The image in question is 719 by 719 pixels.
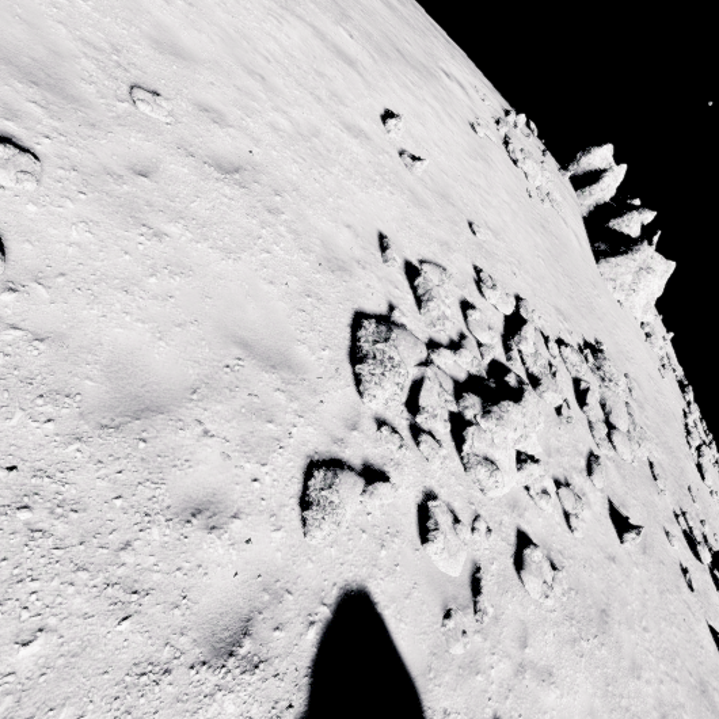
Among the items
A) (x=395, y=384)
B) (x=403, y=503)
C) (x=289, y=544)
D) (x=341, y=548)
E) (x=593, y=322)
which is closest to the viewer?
(x=289, y=544)

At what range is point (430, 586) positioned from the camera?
5.49 meters

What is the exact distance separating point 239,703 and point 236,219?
5619 millimetres

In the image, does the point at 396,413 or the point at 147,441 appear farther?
the point at 396,413

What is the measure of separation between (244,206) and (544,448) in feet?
25.6

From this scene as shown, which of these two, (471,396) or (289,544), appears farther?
(471,396)

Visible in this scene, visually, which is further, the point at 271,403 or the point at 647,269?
the point at 647,269

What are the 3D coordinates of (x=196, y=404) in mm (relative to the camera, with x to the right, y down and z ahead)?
(-1691, 477, 4420)

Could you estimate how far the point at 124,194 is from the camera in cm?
509

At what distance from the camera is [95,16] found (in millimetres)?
6153

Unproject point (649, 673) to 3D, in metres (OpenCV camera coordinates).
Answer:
(5.80, 6.32, 8.57)

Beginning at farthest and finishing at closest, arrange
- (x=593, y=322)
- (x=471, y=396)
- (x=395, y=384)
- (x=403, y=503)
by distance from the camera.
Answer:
1. (x=593, y=322)
2. (x=471, y=396)
3. (x=395, y=384)
4. (x=403, y=503)

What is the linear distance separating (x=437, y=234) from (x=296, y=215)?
14.8 ft

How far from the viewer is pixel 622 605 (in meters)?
9.01

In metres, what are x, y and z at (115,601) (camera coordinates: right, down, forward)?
(-1.87, 1.86, 3.20)

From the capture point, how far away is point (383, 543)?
5.27 m

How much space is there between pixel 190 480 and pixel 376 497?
2310mm

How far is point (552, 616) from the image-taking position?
7.09 m

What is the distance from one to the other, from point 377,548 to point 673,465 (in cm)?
1789

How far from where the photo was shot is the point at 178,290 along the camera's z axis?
16.3 ft

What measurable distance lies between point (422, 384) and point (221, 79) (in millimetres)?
6171

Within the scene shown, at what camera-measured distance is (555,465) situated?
9.64 m

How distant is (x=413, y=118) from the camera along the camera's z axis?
1294cm
